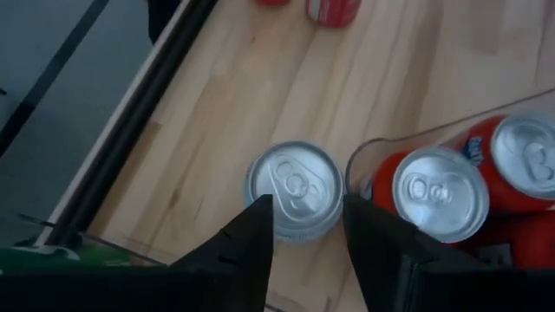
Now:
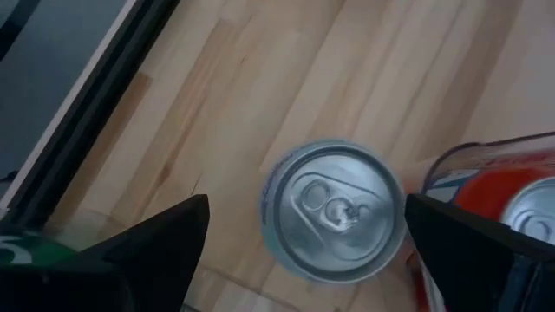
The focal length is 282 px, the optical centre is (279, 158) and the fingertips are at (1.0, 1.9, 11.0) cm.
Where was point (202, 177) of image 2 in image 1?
[205, 198]
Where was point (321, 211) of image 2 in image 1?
[284, 180]
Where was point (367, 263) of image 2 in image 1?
[318, 220]
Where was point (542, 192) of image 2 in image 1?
[419, 162]
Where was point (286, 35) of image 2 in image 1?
[262, 84]
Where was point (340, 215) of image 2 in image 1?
[297, 188]
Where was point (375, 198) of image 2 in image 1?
[321, 181]
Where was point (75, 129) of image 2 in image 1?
[102, 168]
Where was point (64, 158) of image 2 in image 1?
[94, 190]
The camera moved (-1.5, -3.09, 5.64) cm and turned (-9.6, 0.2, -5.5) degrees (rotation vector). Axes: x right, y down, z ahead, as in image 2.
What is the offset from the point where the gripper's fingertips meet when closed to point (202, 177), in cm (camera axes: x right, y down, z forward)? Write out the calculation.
Match in image 1: (205, 198)
Lens distortion: small
Without the rotation = (205, 198) rotated by (9.6, -0.2, 5.5) degrees = (203, 143)
Parallax in y = 143 - 177 = -34 px
Pixels from centre = 143 - 158 = -15 px
Depth = (focal length * move down - pixels from centre * move ahead) / parallax = (282 * (-3.09) - (-15) * 5.64) / (-34) = (-871.38 - (-84.6)) / (-34) = -786.78 / (-34) = 23.1 cm
Right of the camera = (x - centre x) * depth / focal length = (202 - 279) * 23.1 / 282 = -6.3 cm
Down from the camera = (y - centre y) * depth / focal length = (177 - 158) * 23.1 / 282 = 1.6 cm
Offset = (right, down, depth) - fingertips = (-6.3, 1.6, 23.1) - (1.0, 1.9, 11.0) = (-7.3, -0.3, 12.1) cm
Between the fingers? no
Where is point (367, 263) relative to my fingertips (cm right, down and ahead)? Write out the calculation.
Match in image 1: (318, 220)
Lens distortion: small
Without the rotation = (318, 220) rotated by (9.6, -0.2, 5.5) degrees = (312, 175)
Parallax in y = 175 - 263 = -88 px
Pixels from centre = 175 - 158 = 17 px
Depth = (focal length * move down - pixels from centre * move ahead) / parallax = (282 * (-3.09) - 17 * 5.64) / (-88) = (-871.38 - 95.88) / (-88) = -967.26 / (-88) = 11.0 cm
Right of the camera = (x - centre x) * depth / focal length = (367 - 279) * 11.0 / 282 = 3.4 cm
Down from the camera = (y - centre y) * depth / focal length = (263 - 158) * 11.0 / 282 = 4.1 cm
Offset = (right, down, depth) - fingertips = (3.4, 4.1, 11.0) - (1.0, 1.9, 11.0) = (2.4, 2.2, 0.0) cm
Between the fingers? no
